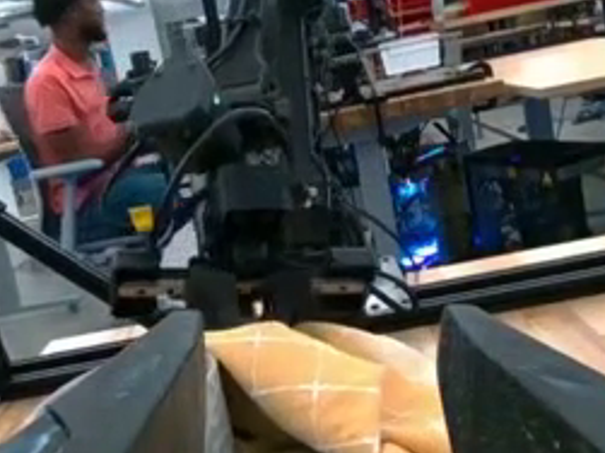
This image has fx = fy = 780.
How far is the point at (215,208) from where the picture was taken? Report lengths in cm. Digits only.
52.6
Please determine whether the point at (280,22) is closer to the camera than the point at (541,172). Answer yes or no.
yes
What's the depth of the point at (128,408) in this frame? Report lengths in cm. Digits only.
7.4
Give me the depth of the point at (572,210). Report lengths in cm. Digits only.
245.7
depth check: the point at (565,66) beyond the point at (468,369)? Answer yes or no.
yes
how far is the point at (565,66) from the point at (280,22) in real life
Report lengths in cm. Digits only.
196.0
